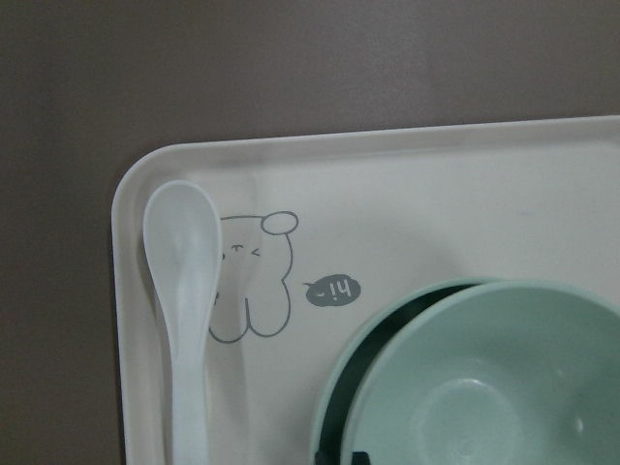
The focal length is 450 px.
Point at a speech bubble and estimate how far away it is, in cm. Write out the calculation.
Pixel: (334, 290)
Edges: (306, 296), (359, 285)
Size in pixels = sqrt((359 - 306)^2 + (296 - 285)^2) = 54 px
True size: about 2.8 cm
Distance = focal length * true size / size in pixels = 450 * 2.8 / 54 = 23.3 cm
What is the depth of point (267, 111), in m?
0.243
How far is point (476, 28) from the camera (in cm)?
26.6
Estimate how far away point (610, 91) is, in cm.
27.2
